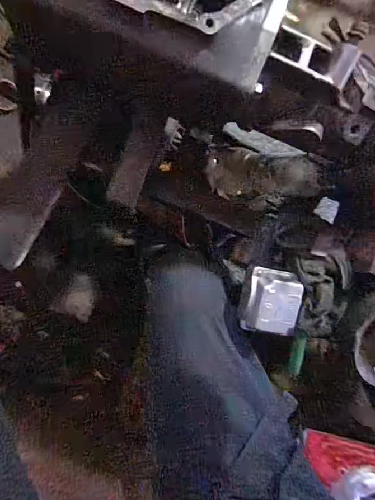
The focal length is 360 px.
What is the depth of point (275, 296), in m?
0.469
